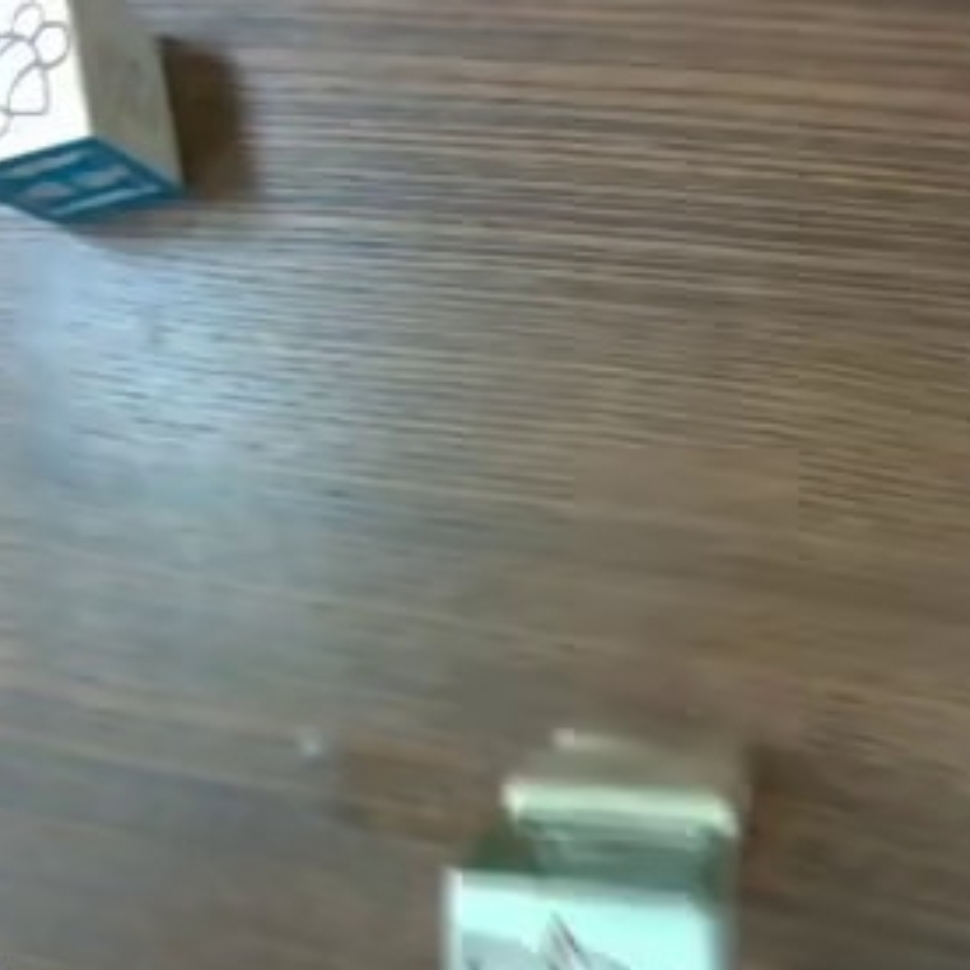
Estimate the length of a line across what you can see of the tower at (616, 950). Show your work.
Actual span ≈ 3.2 cm
Edges: (438, 935), (731, 961)
Apparent span = √((731 − 438)² + (961 − 935)²) = 294 px
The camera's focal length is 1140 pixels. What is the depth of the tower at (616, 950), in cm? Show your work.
Depth = focal length × actual span ÷ apparent span = 1140 × 3.2 ÷ 294 = 12.4 cm
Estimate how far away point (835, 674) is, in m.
0.20
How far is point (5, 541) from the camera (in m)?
0.23
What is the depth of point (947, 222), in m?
0.20
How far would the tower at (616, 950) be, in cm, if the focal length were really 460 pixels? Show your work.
Depth = focal length × actual span ÷ apparent span = 460 × 3.2 ÷ 294 = 5.0 cm
